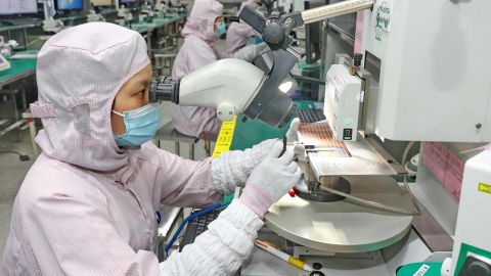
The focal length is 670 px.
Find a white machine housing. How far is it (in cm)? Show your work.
Position in the image: (222, 87)
Edge pixels: (179, 94), (264, 79)
Span in pixels = √((264 - 179)² + (94 - 79)²) = 86 px
Actual span ≈ 15.4 cm
Depth = focal length × actual span / span in pixels = 670 × 15.4 / 86 = 120.0 cm
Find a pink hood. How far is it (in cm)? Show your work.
Position in the image: (85, 92)
Edge pixels: (70, 163), (99, 23)
Span in pixels = √((99 - 70)² + (163 - 23)²) = 143 px
Actual span ≈ 26.1 cm
Depth = focal length × actual span / span in pixels = 670 × 26.1 / 143 = 122.3 cm
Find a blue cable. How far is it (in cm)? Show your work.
Position in the image: (186, 221)
Edge pixels: (166, 245), (221, 204)
Span in pixels = √((221 - 166)² + (245 - 204)²) = 69 px
Actual span ≈ 16.1 cm
Depth = focal length × actual span / span in pixels = 670 × 16.1 / 69 = 156.3 cm
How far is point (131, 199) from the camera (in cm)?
134.5
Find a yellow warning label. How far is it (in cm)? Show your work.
Position in the image: (224, 137)
Edge pixels: (215, 157), (234, 116)
Span in pixels = √((234 - 215)² + (157 - 116)²) = 45 px
Actual span ≈ 13.1 cm
Depth = focal length × actual span / span in pixels = 670 × 13.1 / 45 = 195.0 cm
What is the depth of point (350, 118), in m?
1.188
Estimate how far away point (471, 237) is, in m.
0.954
